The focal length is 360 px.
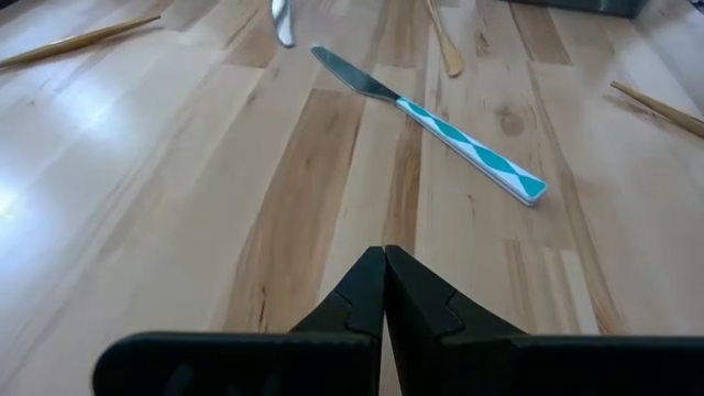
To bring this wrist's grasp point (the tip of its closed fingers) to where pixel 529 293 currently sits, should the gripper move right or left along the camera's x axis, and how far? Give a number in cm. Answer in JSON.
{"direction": "right", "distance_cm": 7.6}

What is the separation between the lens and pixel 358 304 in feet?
0.22

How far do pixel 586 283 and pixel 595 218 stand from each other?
0.05 metres

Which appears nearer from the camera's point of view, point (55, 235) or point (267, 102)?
point (55, 235)

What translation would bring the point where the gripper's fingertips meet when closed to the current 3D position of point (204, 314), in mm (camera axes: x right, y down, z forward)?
(-78, 32, 51)

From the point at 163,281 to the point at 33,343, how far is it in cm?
5.3

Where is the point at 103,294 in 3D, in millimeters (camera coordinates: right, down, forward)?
(-117, 43, 164)

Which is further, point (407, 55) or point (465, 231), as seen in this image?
point (407, 55)

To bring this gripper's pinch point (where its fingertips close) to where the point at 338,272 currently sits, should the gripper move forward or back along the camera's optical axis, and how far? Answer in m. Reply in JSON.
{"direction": "forward", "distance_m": 0.068}

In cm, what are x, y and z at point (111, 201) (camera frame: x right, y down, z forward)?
(-13.7, 0.0, 19.9)

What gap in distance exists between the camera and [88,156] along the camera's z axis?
22.1 centimetres

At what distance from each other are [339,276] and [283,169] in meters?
0.08

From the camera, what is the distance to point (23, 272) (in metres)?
0.17

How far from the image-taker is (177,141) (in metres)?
0.23

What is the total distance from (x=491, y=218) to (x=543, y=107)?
0.13m

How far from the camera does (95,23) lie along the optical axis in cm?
33.2

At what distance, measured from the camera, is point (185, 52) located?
0.31 m

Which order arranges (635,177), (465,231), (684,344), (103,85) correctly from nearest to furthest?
1. (684,344)
2. (465,231)
3. (635,177)
4. (103,85)

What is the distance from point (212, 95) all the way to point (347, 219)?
154 mm

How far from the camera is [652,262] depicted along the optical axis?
19.0 cm

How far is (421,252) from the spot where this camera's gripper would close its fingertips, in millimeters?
83

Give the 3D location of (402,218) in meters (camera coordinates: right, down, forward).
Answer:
(0.027, 0.010, 0.201)

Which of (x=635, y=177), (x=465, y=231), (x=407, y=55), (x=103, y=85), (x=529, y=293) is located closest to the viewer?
(x=529, y=293)

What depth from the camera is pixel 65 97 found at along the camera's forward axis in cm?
25.8

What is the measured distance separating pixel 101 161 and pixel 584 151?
12.53 inches

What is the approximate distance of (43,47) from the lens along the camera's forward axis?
292 mm

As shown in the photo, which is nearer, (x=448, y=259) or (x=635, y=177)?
(x=448, y=259)
